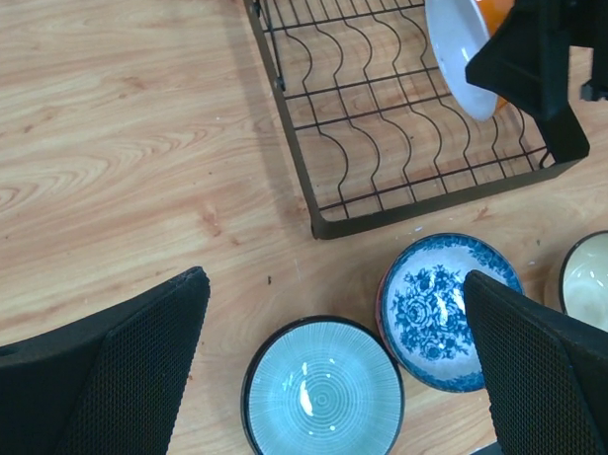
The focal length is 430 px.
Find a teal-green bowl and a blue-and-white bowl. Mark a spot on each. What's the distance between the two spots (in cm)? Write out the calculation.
Teal-green bowl: pixel (321, 388), depth ≈ 32.6 cm
Blue-and-white bowl: pixel (420, 307), depth ≈ 36.6 cm
Difference across the image ≈ 9.9 cm
Depth difference = 36.6 − 32.6 = 4.0 cm
Distance = √(difference across the image² + depth difference²) = √(9.9² + 4.0²) = 10.7 cm
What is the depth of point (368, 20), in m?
0.515
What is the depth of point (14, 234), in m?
0.393
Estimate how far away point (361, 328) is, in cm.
32.6
